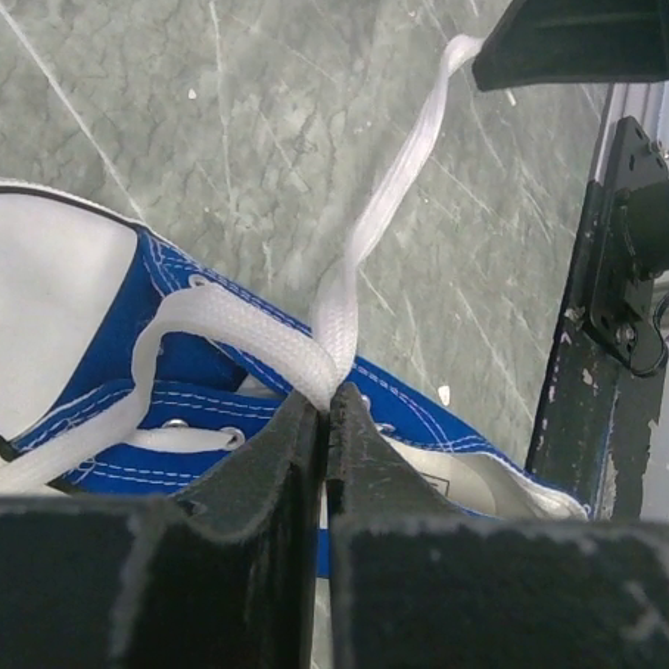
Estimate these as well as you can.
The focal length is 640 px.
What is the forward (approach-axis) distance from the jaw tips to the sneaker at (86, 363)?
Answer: Estimated 1.8 cm.
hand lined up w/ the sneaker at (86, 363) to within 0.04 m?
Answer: No.
